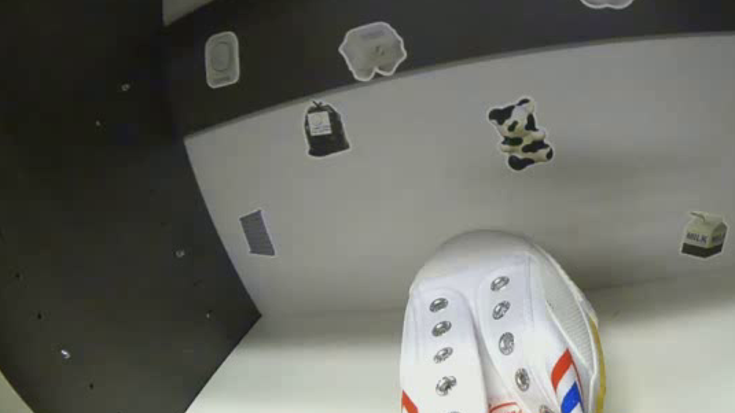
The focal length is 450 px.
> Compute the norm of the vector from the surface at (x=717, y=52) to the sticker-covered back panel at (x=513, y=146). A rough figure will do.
Approximately 16 cm.
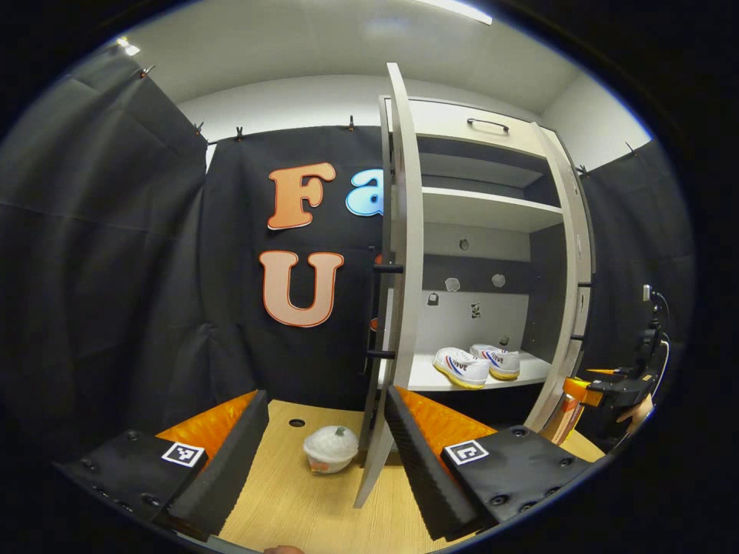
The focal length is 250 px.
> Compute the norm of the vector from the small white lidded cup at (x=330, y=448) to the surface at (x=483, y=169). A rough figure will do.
Approximately 95 cm.
